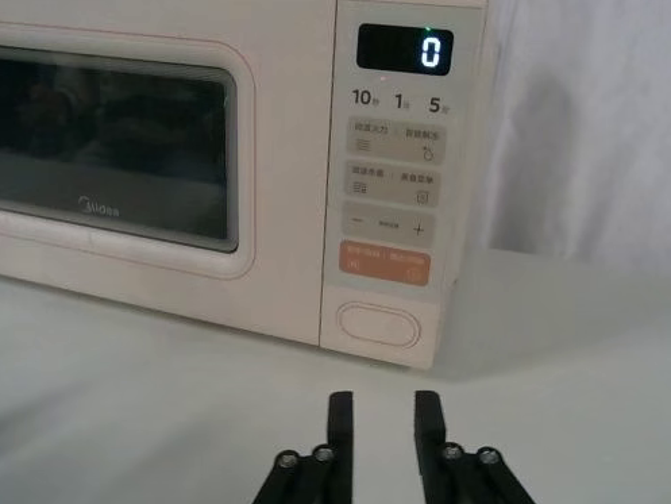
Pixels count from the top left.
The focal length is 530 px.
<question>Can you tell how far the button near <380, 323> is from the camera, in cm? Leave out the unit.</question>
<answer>35.8</answer>
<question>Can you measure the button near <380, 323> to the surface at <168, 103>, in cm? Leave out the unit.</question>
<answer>20.1</answer>
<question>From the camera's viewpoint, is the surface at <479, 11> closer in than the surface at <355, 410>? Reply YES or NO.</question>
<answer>YES</answer>
